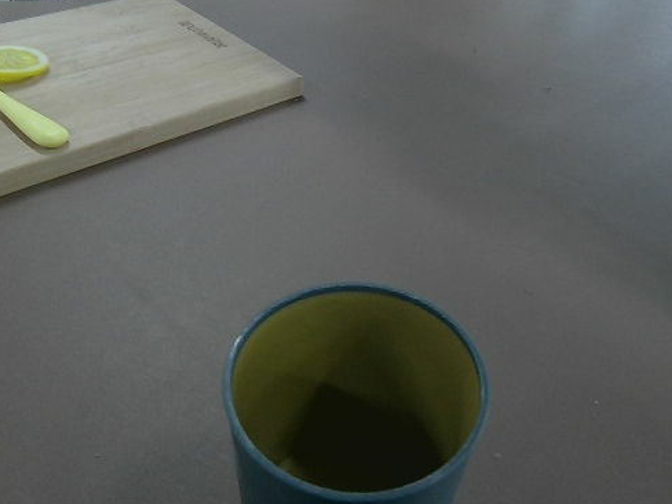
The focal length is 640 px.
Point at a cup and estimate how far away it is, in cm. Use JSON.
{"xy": [355, 389], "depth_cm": 25.9}
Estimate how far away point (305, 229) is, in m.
0.405
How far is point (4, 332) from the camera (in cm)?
32.6
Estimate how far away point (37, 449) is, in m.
0.278
